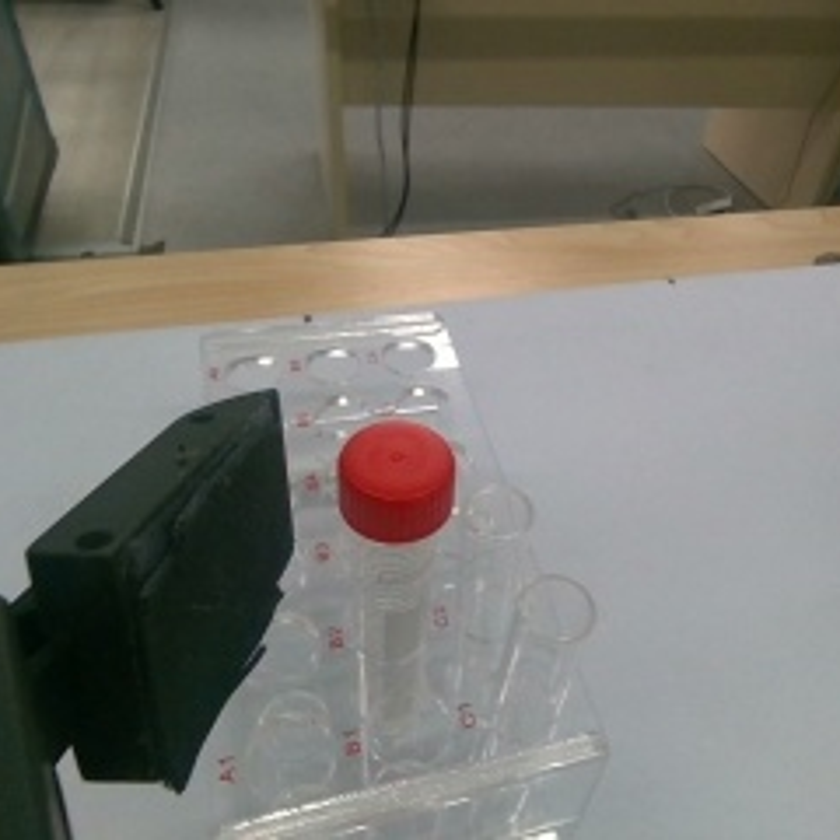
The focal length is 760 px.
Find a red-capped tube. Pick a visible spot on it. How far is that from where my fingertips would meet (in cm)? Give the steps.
Where the fingertips would meet: at (583, 463), depth ≈ 11.2 cm
Red-capped tube: at (397, 526), depth ≈ 13.0 cm
Forward = object depth − fingertip depth = 13.0 − 11.2 = 1.8 cm
Right of the fingertips ≈ -3.0 cm
Down from the fingertips ≈ 1.2 cm
Distance = √(forward² + right² + down²) = √(1.8² + (-3.0)² + 1.2²) = 3.7 cm
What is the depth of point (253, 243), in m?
1.661
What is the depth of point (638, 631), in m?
0.258
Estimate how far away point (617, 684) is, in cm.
24.3
